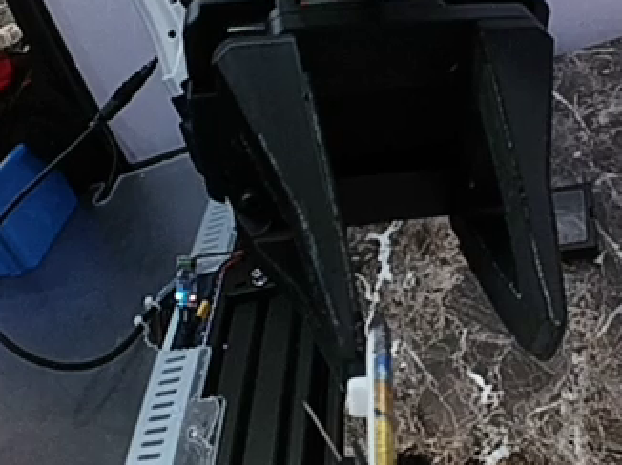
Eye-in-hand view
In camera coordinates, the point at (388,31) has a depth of 152 millimeters.
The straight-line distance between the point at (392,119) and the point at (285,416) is 268 millimeters.
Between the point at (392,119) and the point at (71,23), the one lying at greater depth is the point at (71,23).
